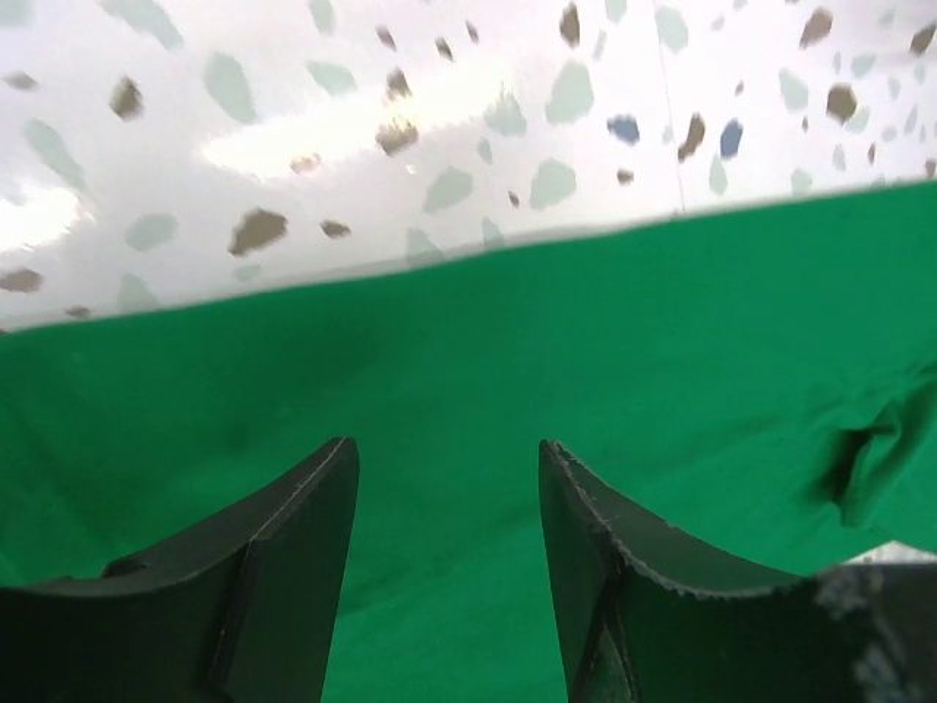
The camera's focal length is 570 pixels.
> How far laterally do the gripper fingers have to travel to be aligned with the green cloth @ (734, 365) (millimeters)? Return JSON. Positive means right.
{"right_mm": 130}
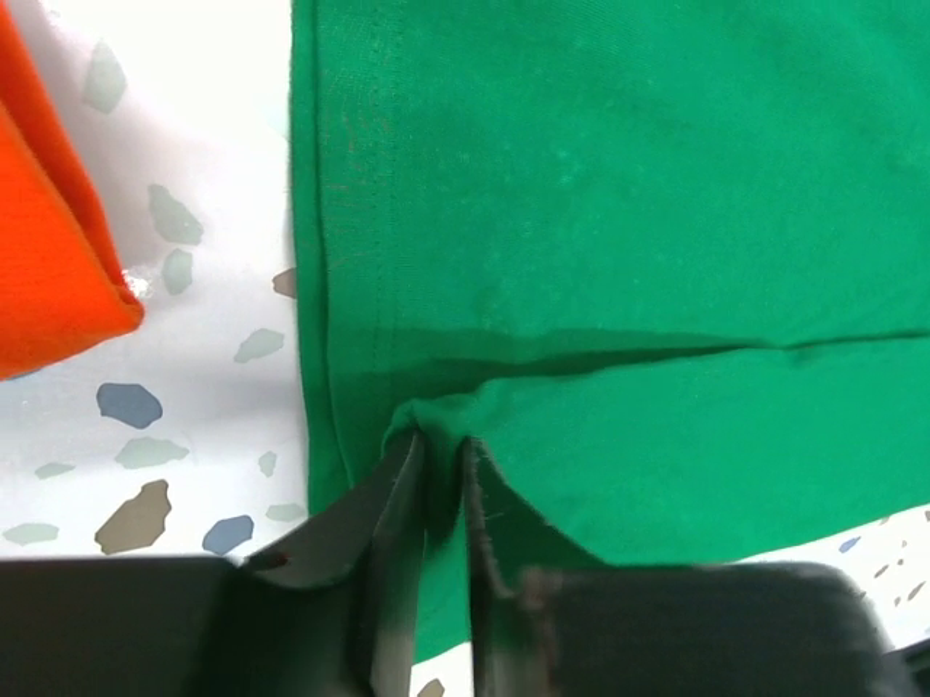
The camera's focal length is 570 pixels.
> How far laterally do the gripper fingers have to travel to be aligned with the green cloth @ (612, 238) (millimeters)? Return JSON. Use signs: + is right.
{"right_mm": 53}
